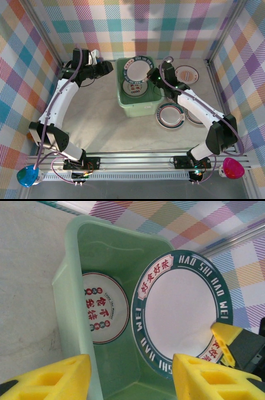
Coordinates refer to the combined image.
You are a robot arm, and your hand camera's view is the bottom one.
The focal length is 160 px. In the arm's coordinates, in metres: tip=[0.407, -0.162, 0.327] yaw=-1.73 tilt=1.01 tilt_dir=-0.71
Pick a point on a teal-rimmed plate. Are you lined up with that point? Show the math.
Teal-rimmed plate: at (182, 313)
Where the gripper would land if lowered vertically: (31, 362)
Error right in the picture: about 0.150 m
Error up in the picture: about 0.069 m
Picture right, in the arm's axes = (cos(yaw), sin(yaw)) = (cos(-1.73), sin(-1.73)) = (-0.159, -0.987)
Picture up, in the arm's axes = (-sin(yaw), cos(yaw)) = (0.987, -0.159)
Move = error right * picture right + error up * picture up = 0.150 * (-0.159, -0.987) + 0.069 * (0.987, -0.159) = (0.044, -0.159) m
Target = tip + move = (0.407, -0.162) + (0.044, -0.159) = (0.451, -0.321) m
Distance to move = sqrt(0.044^2 + (-0.159)^2) = 0.165 m
Lined up (within 0.02 m)? 0.165 >= 0.02, so no
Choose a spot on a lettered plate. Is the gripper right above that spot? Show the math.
Lettered plate: at (103, 308)
Where the gripper would land if lowered vertically: (31, 362)
Error right in the picture: about 0.133 m
Error up in the picture: about 0.127 m
Picture right, in the arm's axes = (cos(yaw), sin(yaw)) = (cos(-1.73), sin(-1.73)) = (-0.159, -0.987)
Picture up, in the arm's axes = (-sin(yaw), cos(yaw)) = (0.987, -0.159)
Move = error right * picture right + error up * picture up = 0.133 * (-0.159, -0.987) + 0.127 * (0.987, -0.159) = (0.104, -0.151) m
Target = tip + move = (0.407, -0.162) + (0.104, -0.151) = (0.511, -0.313) m
Distance to move = sqrt(0.104^2 + (-0.151)^2) = 0.183 m
Lined up (within 0.02 m)? 0.183 >= 0.02, so no
